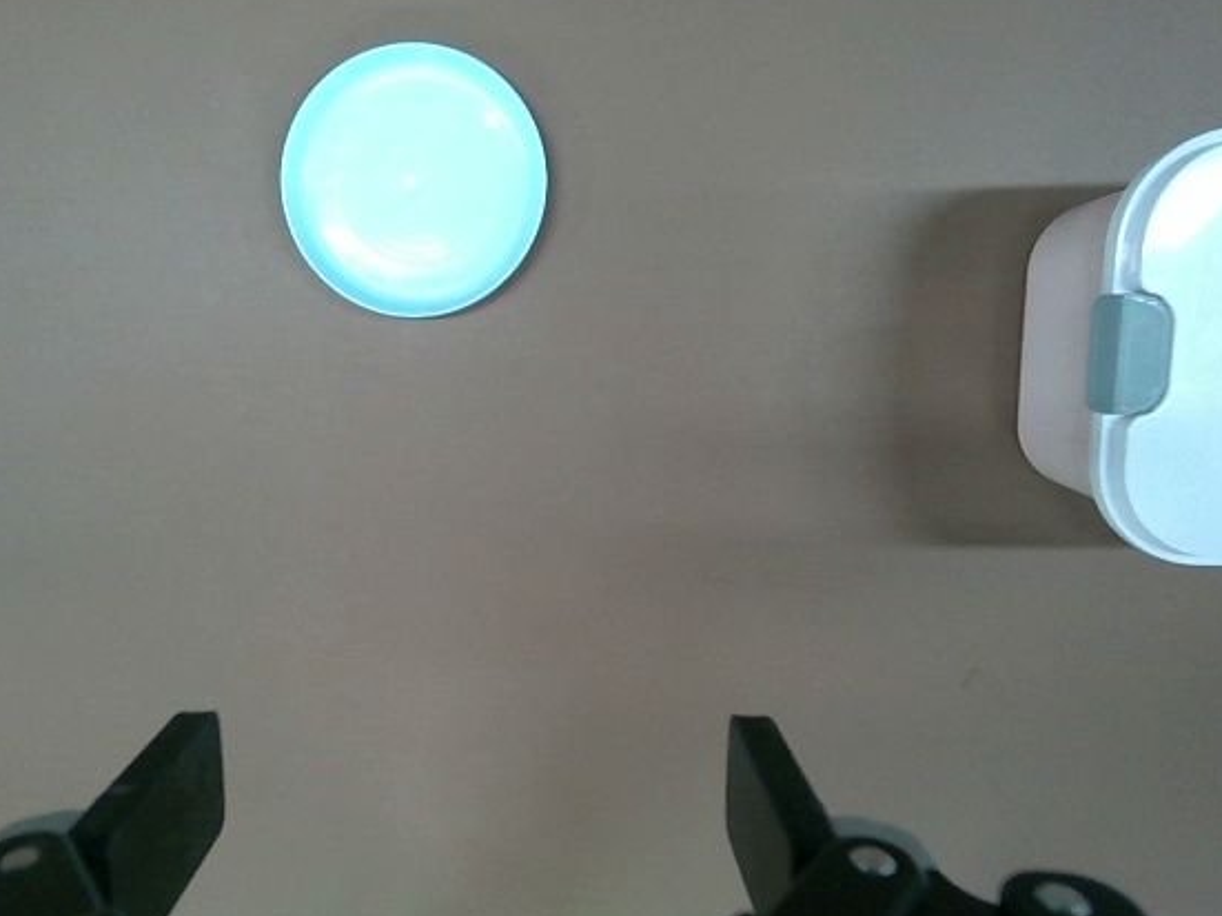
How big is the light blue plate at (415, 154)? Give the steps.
Physical size ≈ 18.5 cm
Opposite edges: (414, 43), (414, 316)
Size in the image = 316 - 43 = 273 px
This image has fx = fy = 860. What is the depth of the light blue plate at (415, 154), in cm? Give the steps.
Depth = focal length * physical size / size in the image = 860 * 18.5 / 273 = 58.3 cm
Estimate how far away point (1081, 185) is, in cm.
59.7
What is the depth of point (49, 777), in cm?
68.2
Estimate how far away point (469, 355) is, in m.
0.63
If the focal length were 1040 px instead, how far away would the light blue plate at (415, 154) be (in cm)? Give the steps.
Depth = focal length * physical size / size in the image = 1040 * 18.5 / 273 = 70.5 cm
